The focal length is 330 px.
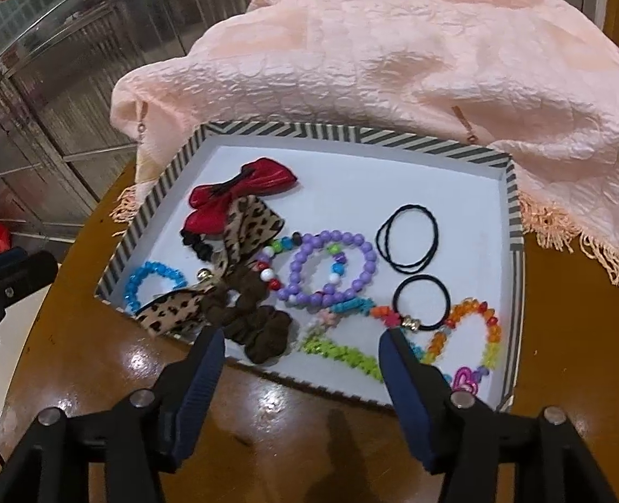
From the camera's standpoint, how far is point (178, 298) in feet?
0.772

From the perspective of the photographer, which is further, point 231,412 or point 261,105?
point 261,105

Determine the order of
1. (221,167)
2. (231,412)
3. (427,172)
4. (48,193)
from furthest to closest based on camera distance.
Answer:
(48,193) → (221,167) → (427,172) → (231,412)

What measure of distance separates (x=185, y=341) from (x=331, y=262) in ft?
0.423

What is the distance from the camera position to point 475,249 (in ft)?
0.820

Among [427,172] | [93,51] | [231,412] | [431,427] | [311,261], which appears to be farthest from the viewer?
[93,51]

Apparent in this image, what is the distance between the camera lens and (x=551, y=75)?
0.662ft

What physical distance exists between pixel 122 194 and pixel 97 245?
0.079 meters

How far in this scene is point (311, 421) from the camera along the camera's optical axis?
20.5cm

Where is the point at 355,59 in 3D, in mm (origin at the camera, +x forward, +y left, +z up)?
(262, -43, 174)

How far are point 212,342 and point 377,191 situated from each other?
22.9 centimetres

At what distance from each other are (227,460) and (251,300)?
12.0 cm

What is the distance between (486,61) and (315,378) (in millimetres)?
315

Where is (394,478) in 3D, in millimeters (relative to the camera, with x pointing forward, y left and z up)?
(174, -57, -147)

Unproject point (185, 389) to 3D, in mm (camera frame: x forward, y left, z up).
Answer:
(80, 33, -37)

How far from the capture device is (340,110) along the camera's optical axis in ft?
0.953

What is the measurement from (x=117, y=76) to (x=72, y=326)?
688mm

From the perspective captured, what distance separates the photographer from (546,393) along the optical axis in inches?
7.14

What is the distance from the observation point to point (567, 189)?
0.248 metres

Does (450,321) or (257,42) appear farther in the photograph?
(257,42)

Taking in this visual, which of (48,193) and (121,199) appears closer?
(121,199)

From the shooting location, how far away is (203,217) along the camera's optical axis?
28.1 cm

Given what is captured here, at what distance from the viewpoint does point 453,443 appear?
64 mm
